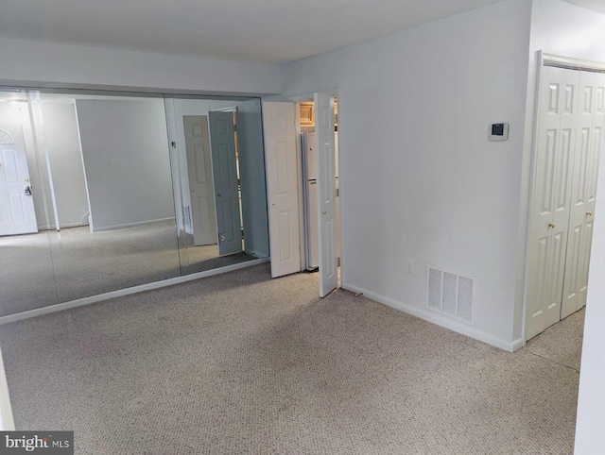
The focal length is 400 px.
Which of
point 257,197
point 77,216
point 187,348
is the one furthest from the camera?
point 257,197

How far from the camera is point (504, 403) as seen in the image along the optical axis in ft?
7.93

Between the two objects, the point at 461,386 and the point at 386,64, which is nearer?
the point at 461,386

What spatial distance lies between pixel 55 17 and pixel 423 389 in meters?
3.53

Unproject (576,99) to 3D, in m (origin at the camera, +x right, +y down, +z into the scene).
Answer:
(2.05, -0.96, 3.04)

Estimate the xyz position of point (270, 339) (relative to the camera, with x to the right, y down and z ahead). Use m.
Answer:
(-0.26, 0.92, 3.33)

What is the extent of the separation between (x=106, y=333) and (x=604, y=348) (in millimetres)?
3567

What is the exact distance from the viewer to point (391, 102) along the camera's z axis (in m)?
3.58

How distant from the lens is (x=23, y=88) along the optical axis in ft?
12.1

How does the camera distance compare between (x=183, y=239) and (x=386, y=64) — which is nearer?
(x=386, y=64)

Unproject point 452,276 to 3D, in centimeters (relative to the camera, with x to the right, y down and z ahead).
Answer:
(123, 40, 333)

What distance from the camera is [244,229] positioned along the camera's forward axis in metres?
5.44

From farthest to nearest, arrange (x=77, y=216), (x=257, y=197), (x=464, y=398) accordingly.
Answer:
(x=257, y=197) > (x=77, y=216) > (x=464, y=398)

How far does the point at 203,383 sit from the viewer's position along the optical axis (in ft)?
8.99

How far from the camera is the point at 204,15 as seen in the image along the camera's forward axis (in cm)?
284

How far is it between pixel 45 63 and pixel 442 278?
387 cm

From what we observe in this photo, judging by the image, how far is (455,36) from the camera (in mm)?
3031

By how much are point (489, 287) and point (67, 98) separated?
4.21 meters

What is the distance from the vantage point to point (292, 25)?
3.14 m

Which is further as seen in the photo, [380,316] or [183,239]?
[183,239]

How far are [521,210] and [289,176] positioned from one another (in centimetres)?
268

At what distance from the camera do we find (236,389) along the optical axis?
2.66 meters

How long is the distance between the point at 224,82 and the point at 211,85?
168mm
